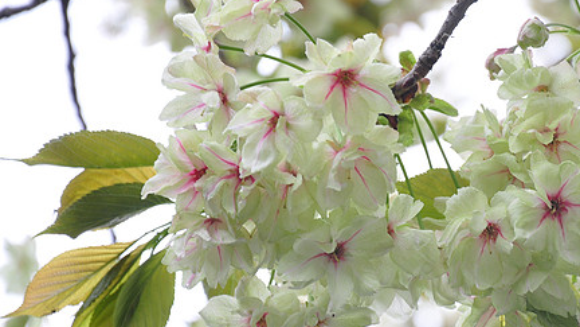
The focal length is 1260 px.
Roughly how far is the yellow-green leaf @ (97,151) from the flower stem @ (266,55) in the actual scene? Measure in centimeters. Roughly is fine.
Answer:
8 cm.
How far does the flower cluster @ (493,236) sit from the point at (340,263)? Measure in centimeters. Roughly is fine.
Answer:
5 cm.
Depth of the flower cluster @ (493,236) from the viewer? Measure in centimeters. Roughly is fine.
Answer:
43 cm.
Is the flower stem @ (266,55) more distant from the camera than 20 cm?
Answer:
Yes.
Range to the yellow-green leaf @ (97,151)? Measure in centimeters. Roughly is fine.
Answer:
49 cm.
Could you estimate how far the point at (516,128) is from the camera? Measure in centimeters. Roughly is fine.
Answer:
44 cm.
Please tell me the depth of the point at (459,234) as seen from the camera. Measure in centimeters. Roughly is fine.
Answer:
43 cm.
